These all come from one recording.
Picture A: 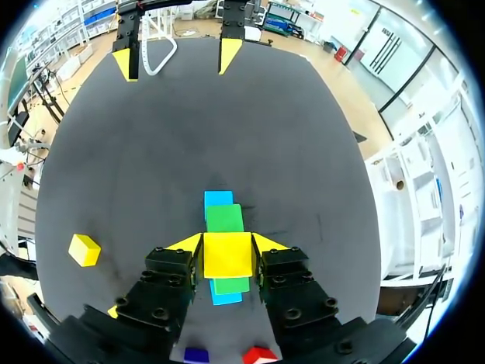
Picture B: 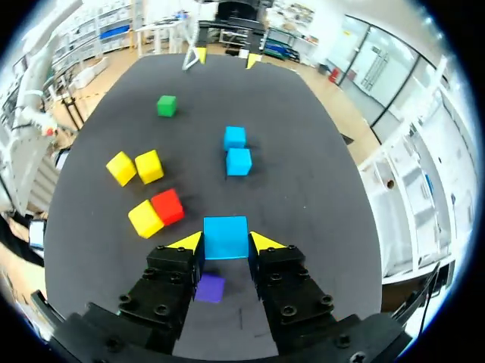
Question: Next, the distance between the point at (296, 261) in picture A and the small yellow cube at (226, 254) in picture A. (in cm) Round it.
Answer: My estimate is 5 cm.

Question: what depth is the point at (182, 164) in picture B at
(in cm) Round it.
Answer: Looks like 23 cm.

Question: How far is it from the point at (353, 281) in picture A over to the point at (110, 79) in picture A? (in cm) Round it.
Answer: Approximately 63 cm.

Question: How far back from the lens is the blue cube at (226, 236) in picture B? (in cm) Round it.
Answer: Around 11 cm.

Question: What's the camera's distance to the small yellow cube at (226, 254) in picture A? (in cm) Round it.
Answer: It's roughly 11 cm from the lens.

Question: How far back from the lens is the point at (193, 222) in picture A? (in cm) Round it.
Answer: That's 18 cm.

